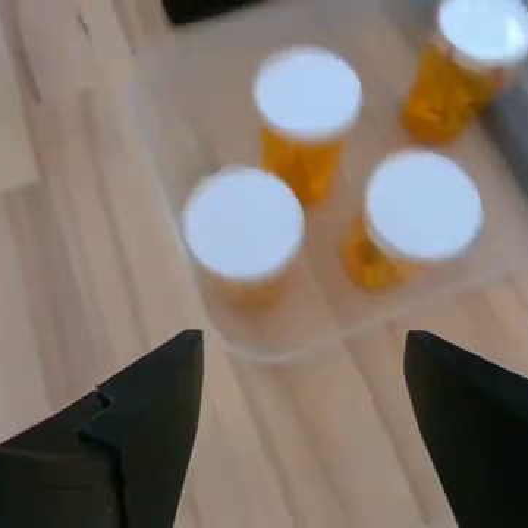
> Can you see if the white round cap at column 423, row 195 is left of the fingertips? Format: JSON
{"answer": false}
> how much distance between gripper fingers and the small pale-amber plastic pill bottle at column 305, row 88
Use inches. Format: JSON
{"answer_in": 5.1}
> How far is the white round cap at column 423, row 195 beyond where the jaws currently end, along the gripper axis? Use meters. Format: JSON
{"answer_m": 0.086}
